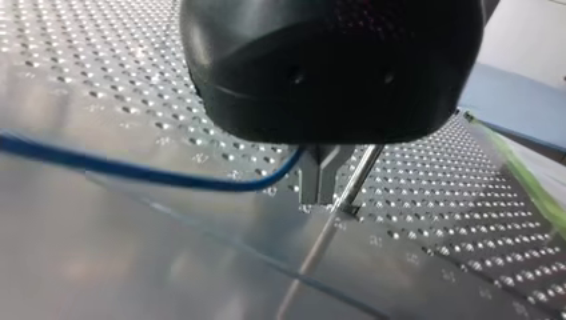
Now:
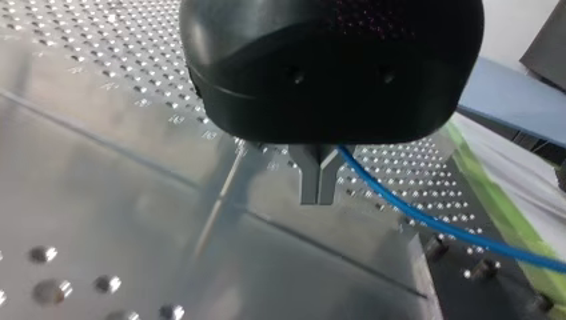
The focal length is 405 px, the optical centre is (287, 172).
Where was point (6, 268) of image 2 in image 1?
out of view
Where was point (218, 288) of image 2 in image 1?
out of view
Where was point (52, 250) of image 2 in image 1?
out of view
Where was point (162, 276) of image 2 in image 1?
out of view
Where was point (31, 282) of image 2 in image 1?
out of view
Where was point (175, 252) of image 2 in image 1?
out of view
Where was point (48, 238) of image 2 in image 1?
out of view
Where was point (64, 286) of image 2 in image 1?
out of view
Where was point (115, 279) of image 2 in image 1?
out of view
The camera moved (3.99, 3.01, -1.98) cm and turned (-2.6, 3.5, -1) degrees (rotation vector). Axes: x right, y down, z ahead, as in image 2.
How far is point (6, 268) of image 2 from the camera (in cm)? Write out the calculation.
In image 1: out of view, so can't triangulate
Depth ≈ 10.6 cm
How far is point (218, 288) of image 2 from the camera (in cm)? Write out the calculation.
In image 1: out of view, so can't triangulate
Depth ≈ 13.4 cm
